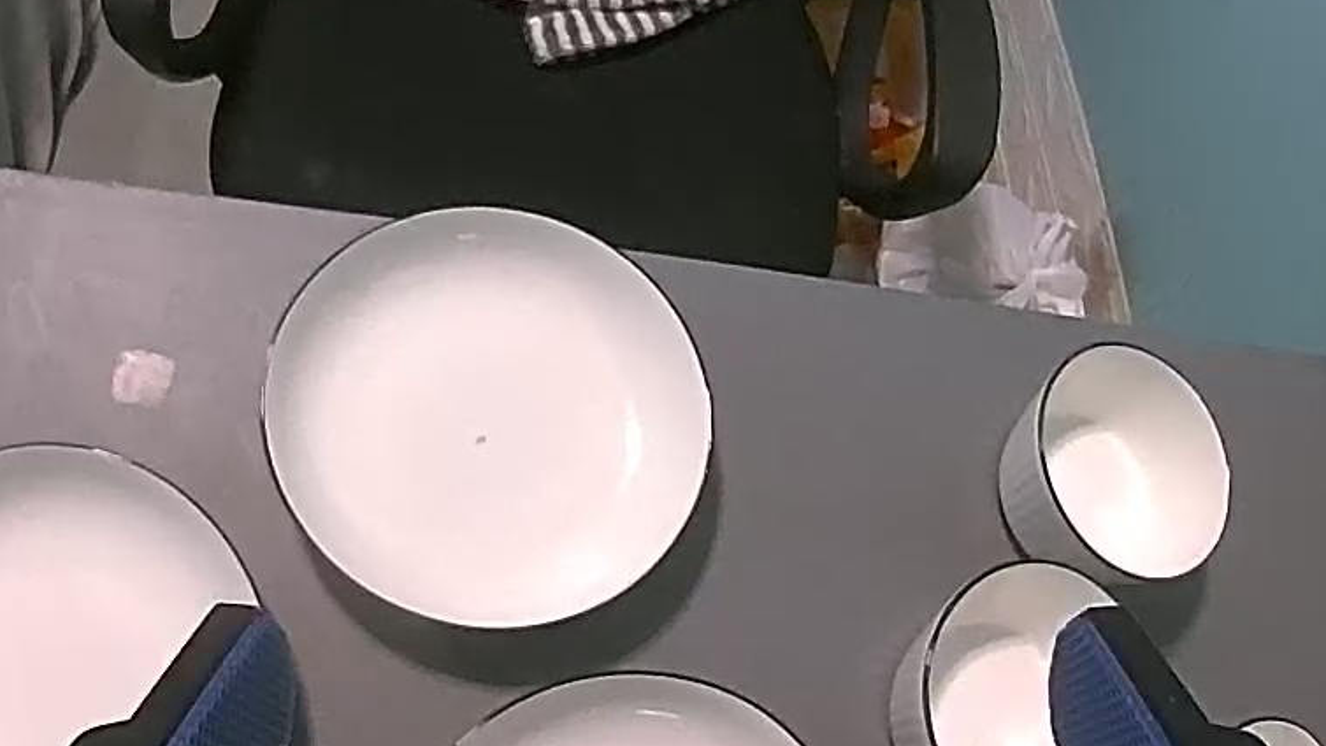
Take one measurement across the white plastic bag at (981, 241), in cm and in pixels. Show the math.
Physical span ≈ 17.7 cm
Opposite edges: (883, 227), (1074, 256)
Apparent span = √((1074 - 883)² + (256 - 227)²) = 193 px
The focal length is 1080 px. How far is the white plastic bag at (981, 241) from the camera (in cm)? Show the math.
Depth = focal length · physical span / apparent span = 1080 · 17.7 / 193 = 99.0 cm
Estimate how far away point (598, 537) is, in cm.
40.3
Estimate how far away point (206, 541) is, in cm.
34.7
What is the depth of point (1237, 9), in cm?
76.4
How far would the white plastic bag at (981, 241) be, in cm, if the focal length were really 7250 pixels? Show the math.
Depth = focal length · physical span / apparent span = 7250 · 17.7 / 193 = 664.9 cm
